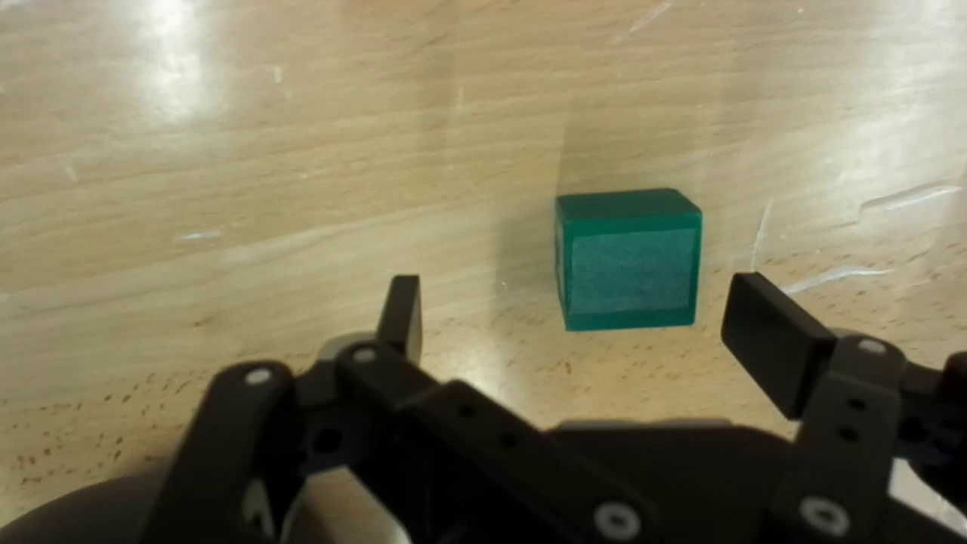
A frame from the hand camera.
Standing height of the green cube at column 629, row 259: 34mm
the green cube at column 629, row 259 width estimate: 39mm
